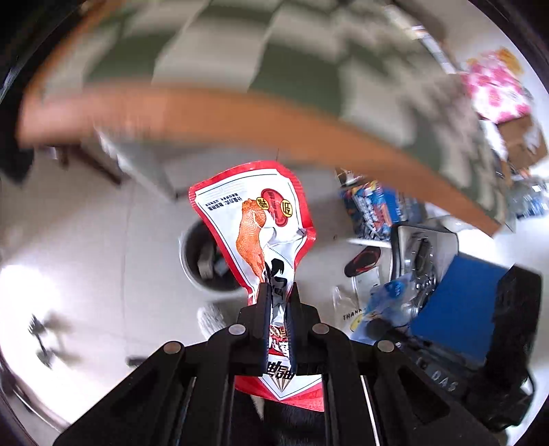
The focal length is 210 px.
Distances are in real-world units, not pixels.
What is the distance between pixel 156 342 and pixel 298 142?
3.048ft

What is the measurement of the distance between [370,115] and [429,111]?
0.454 feet

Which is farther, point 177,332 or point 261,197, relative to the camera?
point 177,332

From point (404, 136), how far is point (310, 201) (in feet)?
2.537

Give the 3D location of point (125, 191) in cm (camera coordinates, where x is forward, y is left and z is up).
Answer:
(69.8, 63.2, 17.9)

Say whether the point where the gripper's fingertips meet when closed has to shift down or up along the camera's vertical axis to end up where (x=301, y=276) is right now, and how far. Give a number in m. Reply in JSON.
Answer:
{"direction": "down", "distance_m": 0.147}

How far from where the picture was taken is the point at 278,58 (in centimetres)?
12.7

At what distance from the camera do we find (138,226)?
71.4cm

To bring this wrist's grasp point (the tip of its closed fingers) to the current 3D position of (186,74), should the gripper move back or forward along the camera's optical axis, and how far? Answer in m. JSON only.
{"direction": "back", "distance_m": 0.023}

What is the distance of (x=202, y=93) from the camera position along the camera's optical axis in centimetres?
11.7

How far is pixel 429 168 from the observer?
0.182m

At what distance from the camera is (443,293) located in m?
0.533

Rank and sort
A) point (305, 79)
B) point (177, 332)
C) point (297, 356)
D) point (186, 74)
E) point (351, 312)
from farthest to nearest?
point (351, 312) > point (177, 332) > point (305, 79) > point (186, 74) > point (297, 356)

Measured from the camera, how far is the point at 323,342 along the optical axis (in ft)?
0.218

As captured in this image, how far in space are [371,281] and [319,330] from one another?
1061 mm

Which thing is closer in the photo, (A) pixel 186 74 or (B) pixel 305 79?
(A) pixel 186 74

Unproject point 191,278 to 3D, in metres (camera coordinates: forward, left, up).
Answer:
(0.524, 0.227, -0.115)

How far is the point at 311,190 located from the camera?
93.8 centimetres

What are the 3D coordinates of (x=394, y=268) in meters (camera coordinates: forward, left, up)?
(0.552, -0.349, -0.100)

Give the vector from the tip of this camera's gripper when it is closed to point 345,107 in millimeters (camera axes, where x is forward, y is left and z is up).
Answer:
(12, -56, 139)

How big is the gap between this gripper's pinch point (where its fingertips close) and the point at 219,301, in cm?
74.1

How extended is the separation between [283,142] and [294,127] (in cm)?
1.5

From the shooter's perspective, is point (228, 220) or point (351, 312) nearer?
point (228, 220)

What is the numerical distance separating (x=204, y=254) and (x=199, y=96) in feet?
1.783

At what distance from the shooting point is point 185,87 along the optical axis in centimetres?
11.1

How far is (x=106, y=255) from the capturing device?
0.663 metres

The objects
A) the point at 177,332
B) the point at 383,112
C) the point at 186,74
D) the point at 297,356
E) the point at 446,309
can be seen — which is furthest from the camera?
the point at 177,332
